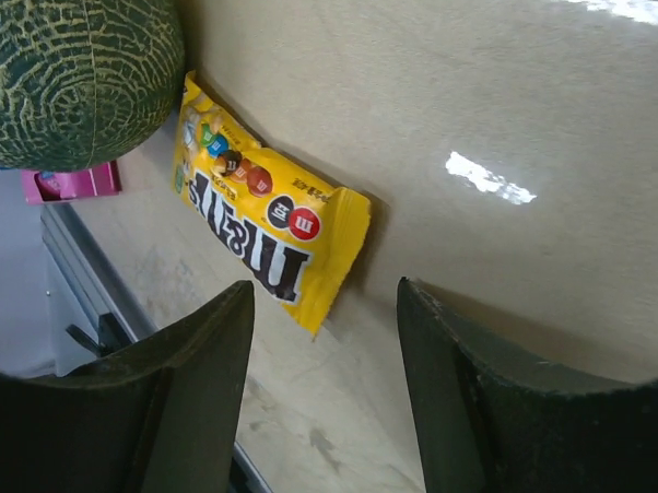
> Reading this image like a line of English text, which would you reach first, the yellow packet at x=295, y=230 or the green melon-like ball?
The green melon-like ball.
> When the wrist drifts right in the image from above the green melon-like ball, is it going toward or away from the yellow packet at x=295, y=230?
Toward.
